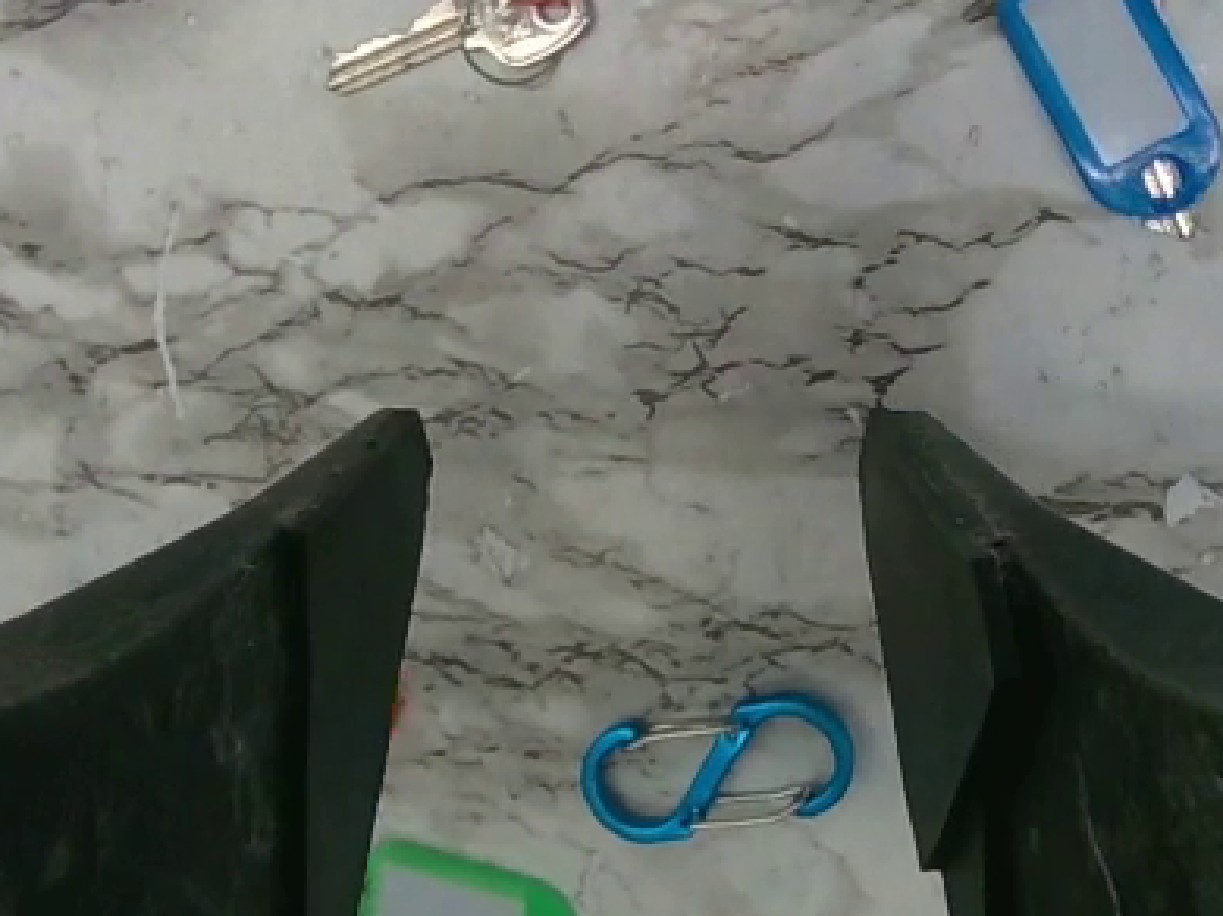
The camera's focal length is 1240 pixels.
Would it be wrong to say the blue tag at <1121, 95> is in the left half of the picture?
=> yes
If you slide a sheet of paper down over the printed photo from its top edge, which of the blue clip at <704, 807> or the blue tag at <1121, 95> gets hidden first?
=> the blue tag
If an object sitting exactly at the photo's centre swapped places with the blue tag at <1121, 95>, which way would that object move, left or right?
=> right
Scanning the photo bottom row first and moving up, which gets encountered later, the blue tag at <1121, 95> or the blue clip at <704, 807>?
=> the blue tag
